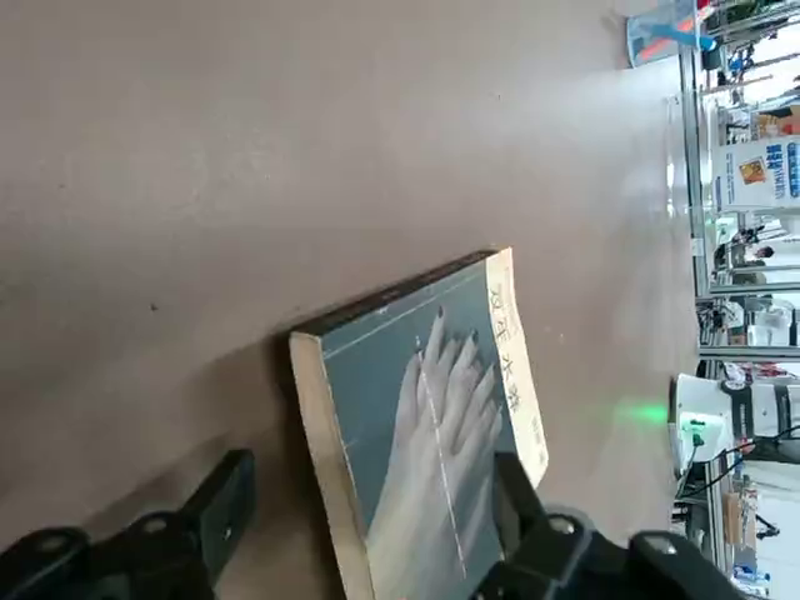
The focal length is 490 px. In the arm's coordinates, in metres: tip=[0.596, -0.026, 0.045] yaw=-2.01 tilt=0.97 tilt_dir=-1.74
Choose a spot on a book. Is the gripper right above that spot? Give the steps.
Book: pixel (425, 414)
Going straight down, the gripper lands at: (343, 458)
Error right in the image ≈ 0.059 m
Error up in the image ≈ 0.009 m
Image right, in the arm's axes = (cos(yaw), sin(yaw)) = (cos(-2.01), sin(-2.01)) = (-0.425, -0.905)
Image up, in the arm's axes = (-sin(yaw), cos(yaw)) = (0.905, -0.425)
Move = error right * image right + error up * image up = 0.059 * (-0.425, -0.905) + 0.009 * (0.905, -0.425) = (-0.017, -0.057) m
Goal = tip + move = (0.596, -0.026) + (-0.017, -0.057) = (0.579, -0.083) m
Distance to move = sqrt((-0.017)^2 + (-0.057)^2) = 0.059 m
Lined up (within 0.02 m)? 0.059 >= 0.02, so no
